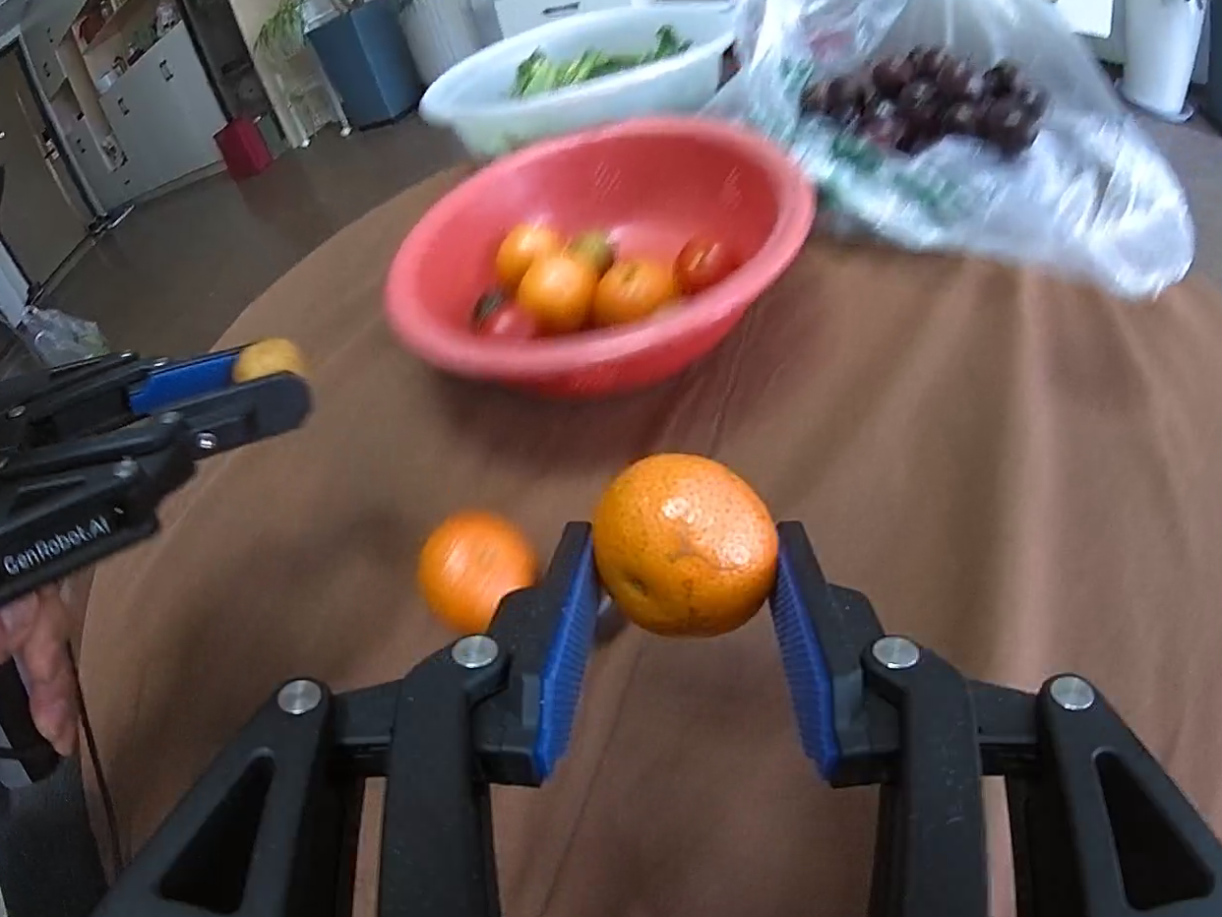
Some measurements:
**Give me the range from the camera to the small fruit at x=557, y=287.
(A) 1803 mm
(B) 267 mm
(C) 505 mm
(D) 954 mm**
B

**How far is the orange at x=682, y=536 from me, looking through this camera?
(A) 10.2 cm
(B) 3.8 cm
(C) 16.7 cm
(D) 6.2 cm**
A

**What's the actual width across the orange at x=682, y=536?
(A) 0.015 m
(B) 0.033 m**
B

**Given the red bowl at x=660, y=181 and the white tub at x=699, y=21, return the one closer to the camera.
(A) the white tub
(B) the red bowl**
B

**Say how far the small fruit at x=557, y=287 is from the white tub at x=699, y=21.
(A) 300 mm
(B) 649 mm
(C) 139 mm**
A

